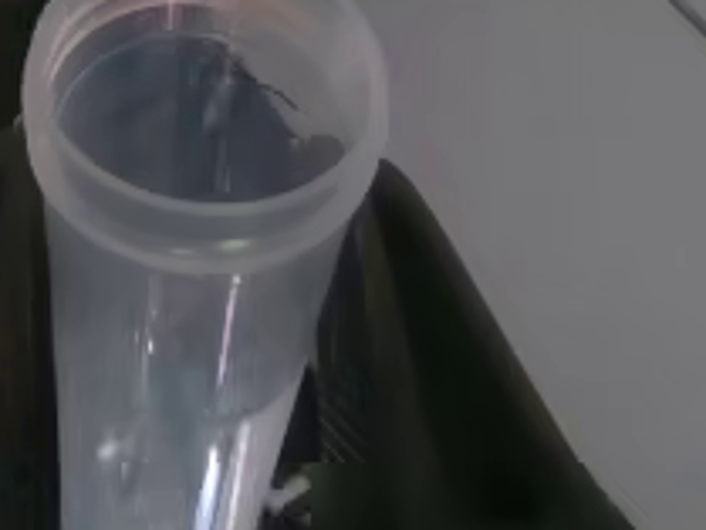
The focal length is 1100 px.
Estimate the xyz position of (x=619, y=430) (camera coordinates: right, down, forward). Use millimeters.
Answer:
(140, 90, 657)

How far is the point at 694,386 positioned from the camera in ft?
1.883

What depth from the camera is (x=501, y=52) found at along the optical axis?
20.73 inches

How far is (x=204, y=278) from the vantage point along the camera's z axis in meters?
0.102

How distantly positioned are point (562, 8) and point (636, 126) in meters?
0.057

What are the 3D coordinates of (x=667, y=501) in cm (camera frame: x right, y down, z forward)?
(16.4, 12.8, 65.8)

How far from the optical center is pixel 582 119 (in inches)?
20.03

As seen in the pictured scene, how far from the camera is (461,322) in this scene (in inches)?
3.91

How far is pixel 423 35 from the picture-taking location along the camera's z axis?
0.570m

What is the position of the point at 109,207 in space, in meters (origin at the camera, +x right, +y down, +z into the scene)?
(-0.022, -0.005, 0.098)

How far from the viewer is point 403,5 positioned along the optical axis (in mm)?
568

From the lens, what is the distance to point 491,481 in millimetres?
89

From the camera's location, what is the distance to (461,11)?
1.740ft
